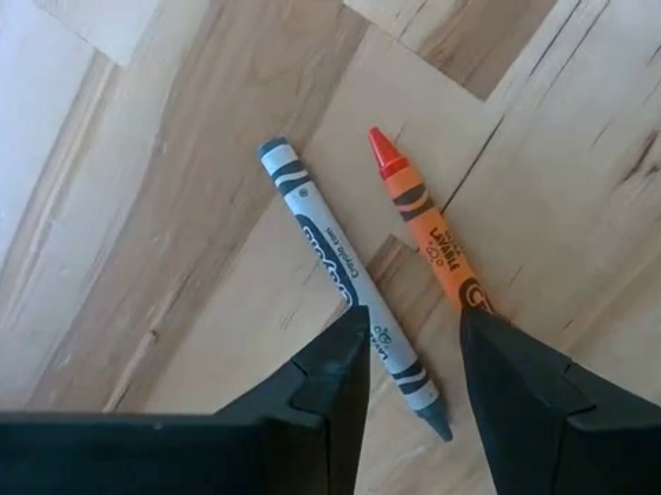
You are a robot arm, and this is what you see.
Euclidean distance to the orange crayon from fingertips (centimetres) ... 2.5
